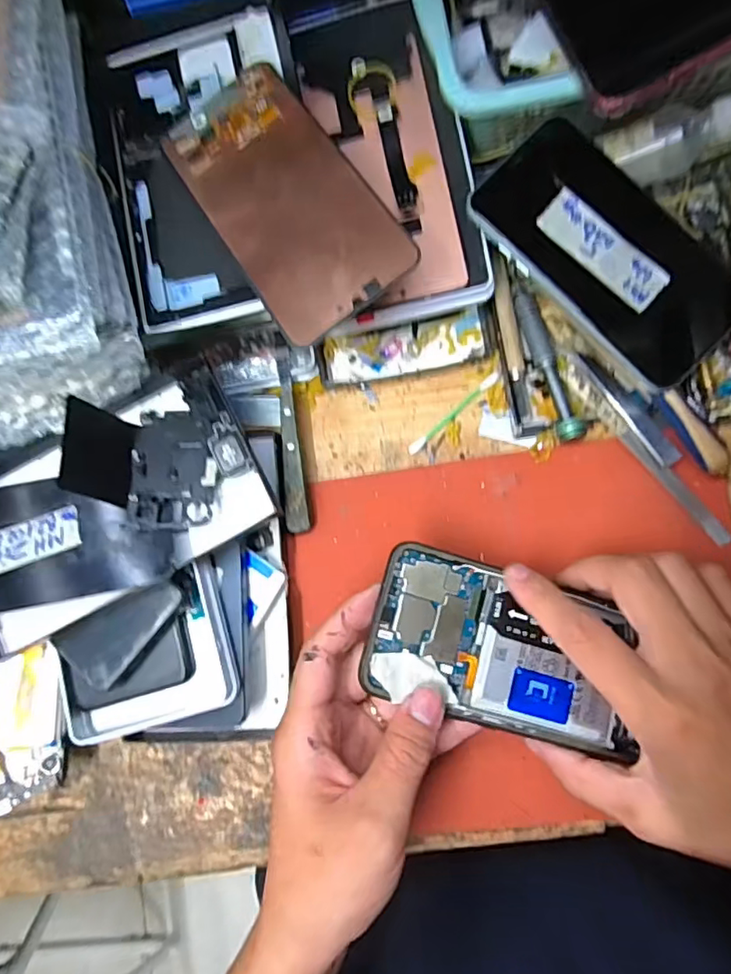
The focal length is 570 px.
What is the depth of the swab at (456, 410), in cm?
34.4
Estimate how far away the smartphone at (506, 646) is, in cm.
28.5
